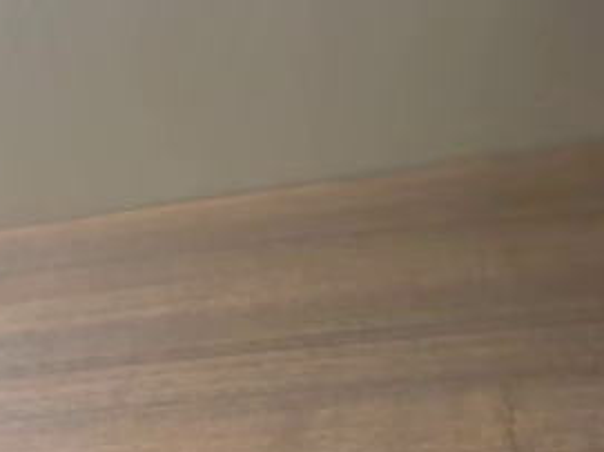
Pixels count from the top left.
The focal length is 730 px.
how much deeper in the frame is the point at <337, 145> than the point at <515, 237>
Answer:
4.7 in
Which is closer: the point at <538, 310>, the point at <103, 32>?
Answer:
the point at <538, 310>
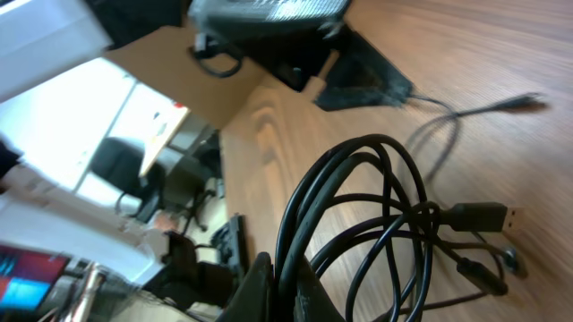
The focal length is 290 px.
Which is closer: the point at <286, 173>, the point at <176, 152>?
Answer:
the point at <286, 173>
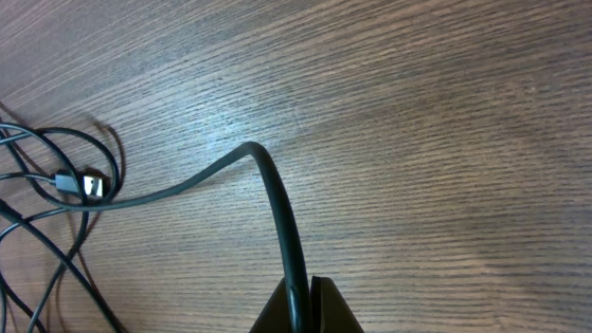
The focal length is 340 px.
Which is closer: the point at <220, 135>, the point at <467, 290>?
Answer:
the point at <467, 290>
